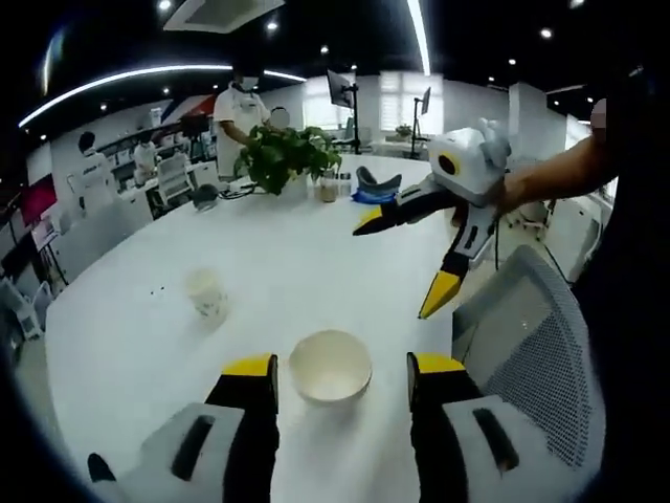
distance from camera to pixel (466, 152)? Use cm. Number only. 16.6
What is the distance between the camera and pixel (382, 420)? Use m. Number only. 0.206
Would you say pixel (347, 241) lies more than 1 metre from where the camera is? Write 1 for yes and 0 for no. 0
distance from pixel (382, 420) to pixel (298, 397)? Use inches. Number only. 4.3
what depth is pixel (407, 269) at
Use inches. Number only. 18.1
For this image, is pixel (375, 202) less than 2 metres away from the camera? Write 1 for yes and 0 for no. 1
